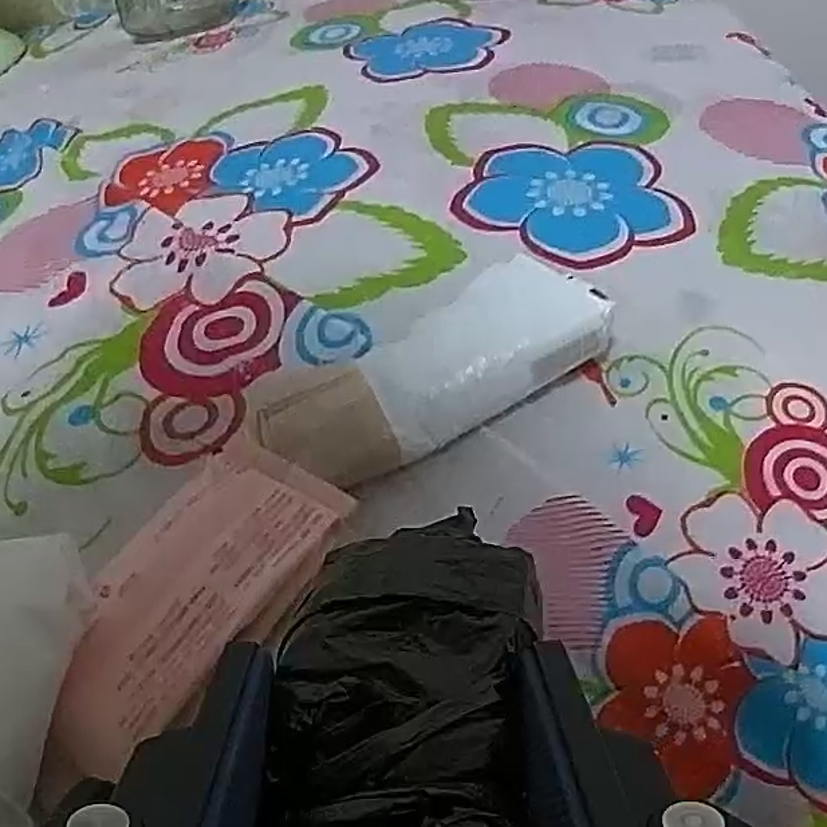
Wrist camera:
The gripper is over the white-and-beige wrapped pack at pixel 480,359 and must go to the pink flat packet at pixel 212,587. Which way across the image should it move, right or left?
left
In a horizontally flipped copy of this photo, which side of the white-and-beige wrapped pack at pixel 480,359 would the pink flat packet at pixel 212,587 be on: right or left?
right
